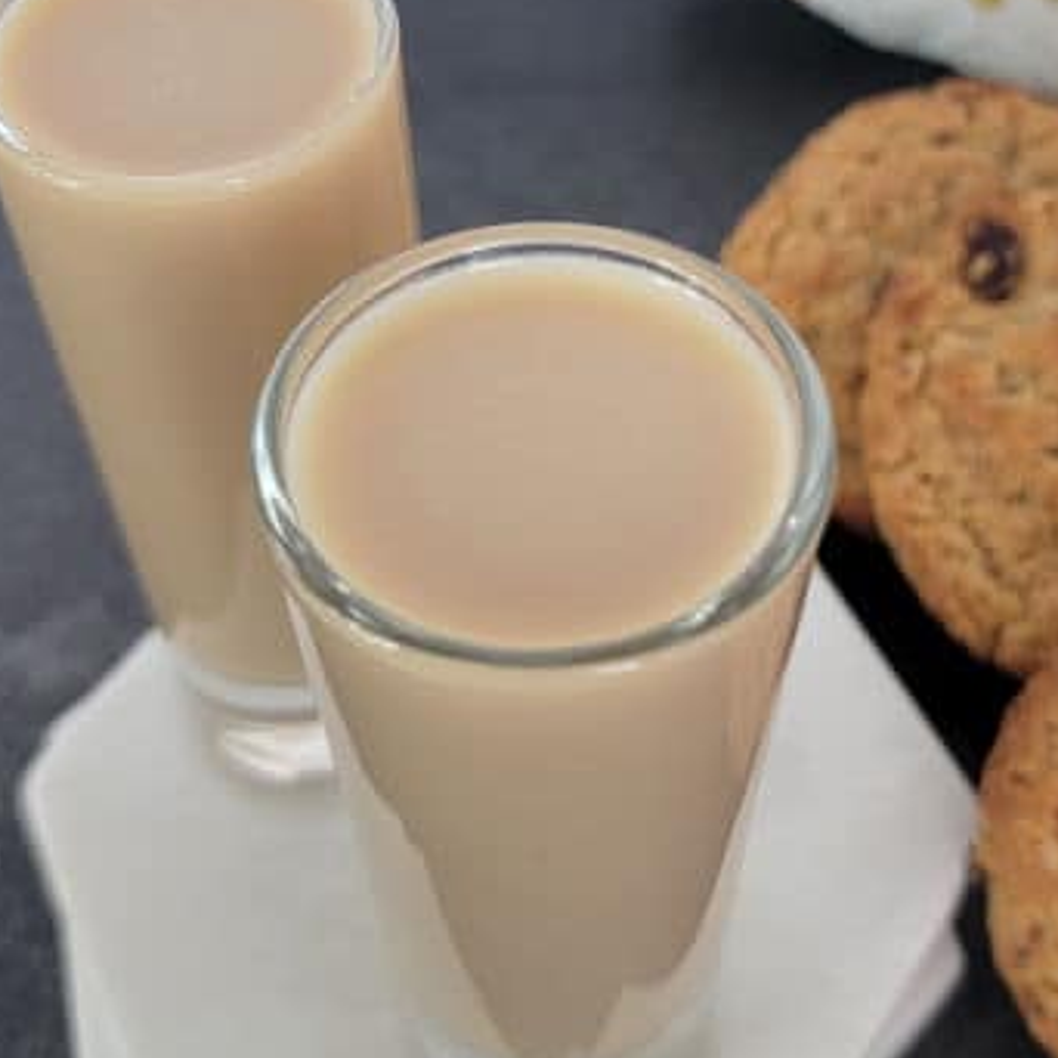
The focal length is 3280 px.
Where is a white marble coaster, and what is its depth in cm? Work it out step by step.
Pixel: (329, 1034)
Endpoints: (106, 997), (904, 979)
Size in the image = sqrt((904 - 106)^2 + (997 - 979)^2) = 798 px
True size ≈ 9.1 cm
Distance = focal length * true size / size in the image = 3280 * 9.1 / 798 = 37.4 cm
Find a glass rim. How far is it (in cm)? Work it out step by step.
Pixel: (511, 249)
Endpoints: (252, 440), (833, 440)
Size in the image = 833 - 252 = 581 px
True size ≈ 5.5 cm
Distance = focal length * true size / size in the image = 3280 * 5.5 / 581 = 31.0 cm
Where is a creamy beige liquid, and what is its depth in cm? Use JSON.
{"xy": [549, 546], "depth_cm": 30.4}
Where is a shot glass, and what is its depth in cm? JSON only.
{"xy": [515, 734], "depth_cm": 30.0}
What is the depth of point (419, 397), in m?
0.32
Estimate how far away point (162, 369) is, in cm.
35.3
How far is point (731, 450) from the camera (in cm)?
31.0
